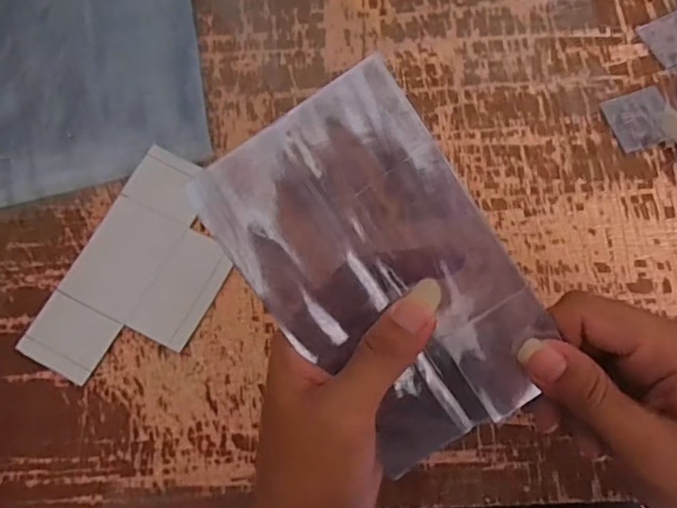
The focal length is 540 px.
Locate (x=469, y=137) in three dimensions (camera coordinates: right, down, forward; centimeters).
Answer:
(9.9, -8.8, 40.5)

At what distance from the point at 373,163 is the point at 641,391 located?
156mm

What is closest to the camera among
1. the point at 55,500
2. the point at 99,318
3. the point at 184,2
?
the point at 55,500

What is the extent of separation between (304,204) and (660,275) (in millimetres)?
250

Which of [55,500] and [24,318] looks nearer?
[55,500]

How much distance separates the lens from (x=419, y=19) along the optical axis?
455mm

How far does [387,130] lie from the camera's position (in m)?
0.245

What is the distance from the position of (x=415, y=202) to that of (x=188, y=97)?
270 millimetres

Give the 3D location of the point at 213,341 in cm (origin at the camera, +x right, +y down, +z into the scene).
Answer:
(-8.2, 5.8, 37.0)

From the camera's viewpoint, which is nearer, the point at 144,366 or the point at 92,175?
the point at 144,366

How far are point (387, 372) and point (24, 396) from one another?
26.4 centimetres

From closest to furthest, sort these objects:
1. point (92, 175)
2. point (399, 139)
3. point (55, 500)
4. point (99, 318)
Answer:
point (399, 139)
point (55, 500)
point (99, 318)
point (92, 175)

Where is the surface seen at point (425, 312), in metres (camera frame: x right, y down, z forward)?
(0.040, 0.027, 0.247)

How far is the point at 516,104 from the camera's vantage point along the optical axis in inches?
16.16

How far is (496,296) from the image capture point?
0.253m

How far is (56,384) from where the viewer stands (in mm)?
373

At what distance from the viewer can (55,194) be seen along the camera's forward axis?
1.395 ft

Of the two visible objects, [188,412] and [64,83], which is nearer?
[188,412]

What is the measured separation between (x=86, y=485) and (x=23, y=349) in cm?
10.4

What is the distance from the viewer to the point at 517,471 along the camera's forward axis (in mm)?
315

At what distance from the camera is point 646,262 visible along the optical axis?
0.350 m

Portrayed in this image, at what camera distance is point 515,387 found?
25.3cm
